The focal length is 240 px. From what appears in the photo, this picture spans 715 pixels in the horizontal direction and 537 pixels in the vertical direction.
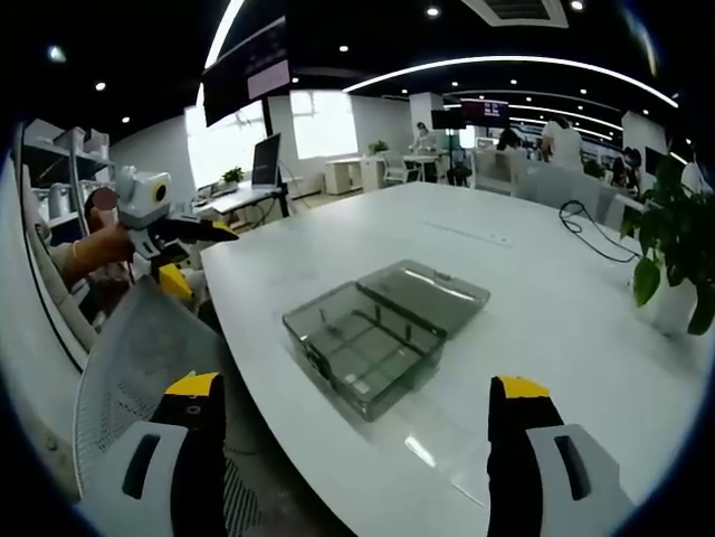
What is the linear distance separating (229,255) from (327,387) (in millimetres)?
537

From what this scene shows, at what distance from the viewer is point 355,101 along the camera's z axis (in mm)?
4691

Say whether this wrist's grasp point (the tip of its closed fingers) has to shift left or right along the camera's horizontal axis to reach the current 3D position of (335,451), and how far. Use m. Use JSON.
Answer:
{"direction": "left", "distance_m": 0.025}

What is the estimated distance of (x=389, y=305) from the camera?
0.954 feet

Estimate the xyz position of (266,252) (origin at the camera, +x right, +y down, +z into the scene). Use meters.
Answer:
(-0.245, -0.056, 0.594)

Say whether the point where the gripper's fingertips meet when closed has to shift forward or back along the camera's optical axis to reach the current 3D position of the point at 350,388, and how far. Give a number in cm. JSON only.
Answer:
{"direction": "forward", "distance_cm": 5.8}

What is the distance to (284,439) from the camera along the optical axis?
7.11 inches

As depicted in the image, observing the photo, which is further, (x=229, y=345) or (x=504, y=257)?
(x=504, y=257)

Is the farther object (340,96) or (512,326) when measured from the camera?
(340,96)

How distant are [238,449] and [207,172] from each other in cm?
492.0

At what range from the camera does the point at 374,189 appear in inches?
152.18

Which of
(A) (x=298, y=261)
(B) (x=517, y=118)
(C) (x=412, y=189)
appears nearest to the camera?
(A) (x=298, y=261)

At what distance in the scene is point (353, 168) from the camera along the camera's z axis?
4510 millimetres

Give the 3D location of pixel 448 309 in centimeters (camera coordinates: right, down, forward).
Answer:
(11.6, 4.6, 28.6)

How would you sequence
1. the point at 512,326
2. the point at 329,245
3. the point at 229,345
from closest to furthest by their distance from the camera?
the point at 512,326 → the point at 229,345 → the point at 329,245

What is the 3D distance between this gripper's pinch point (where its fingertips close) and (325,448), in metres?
0.114

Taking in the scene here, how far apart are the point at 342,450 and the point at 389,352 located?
12.9 centimetres

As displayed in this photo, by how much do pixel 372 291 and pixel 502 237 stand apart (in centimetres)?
42.0

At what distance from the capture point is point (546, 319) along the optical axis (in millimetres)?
263

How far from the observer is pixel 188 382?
0.253 feet

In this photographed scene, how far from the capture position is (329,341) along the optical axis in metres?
0.296

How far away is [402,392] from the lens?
8.70 inches

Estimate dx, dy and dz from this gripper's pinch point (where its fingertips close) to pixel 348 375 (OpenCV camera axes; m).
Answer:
(-0.016, 0.052, 0.122)

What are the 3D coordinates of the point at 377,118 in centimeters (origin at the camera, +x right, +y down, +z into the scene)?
(47.5, -398.7, 511.8)

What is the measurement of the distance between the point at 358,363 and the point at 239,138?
5.012 m

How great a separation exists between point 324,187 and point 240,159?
1.986 meters
